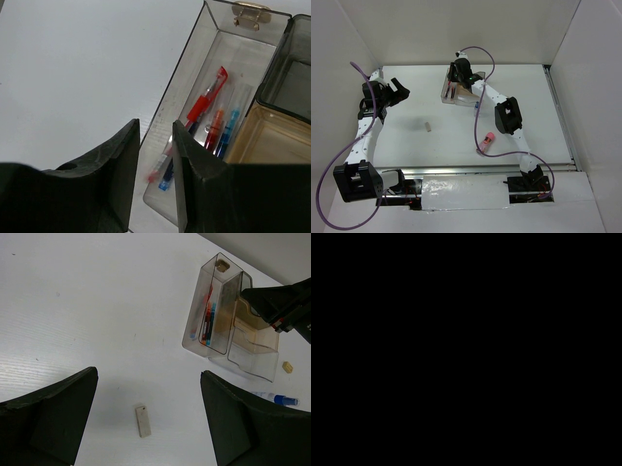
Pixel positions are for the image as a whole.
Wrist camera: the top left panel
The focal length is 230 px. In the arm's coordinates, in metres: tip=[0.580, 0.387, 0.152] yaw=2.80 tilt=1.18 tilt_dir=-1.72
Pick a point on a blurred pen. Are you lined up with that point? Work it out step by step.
Blurred pen: at (155, 171)
Going straight down, the gripper lands at: (204, 139)
Gap right in the image: about -0.061 m
Gap up in the image: about -0.035 m
Image right, in the arm's axes = (cos(yaw), sin(yaw)) = (cos(2.80), sin(2.80)) = (-0.942, 0.335)
Image up, in the arm's axes = (-sin(yaw), cos(yaw)) = (-0.335, -0.942)
Move = gap right * image right + gap up * image up = -0.061 * (-0.942, 0.335) + (-0.035) * (-0.335, -0.942) = (0.069, 0.013) m
Goal = tip + move = (0.580, 0.387) + (0.069, 0.013) = (0.649, 0.400) m
Length of the move = sqrt(0.069^2 + 0.013^2) = 0.070 m
Lined up (within 0.02 m)? 0.070 >= 0.02, so no
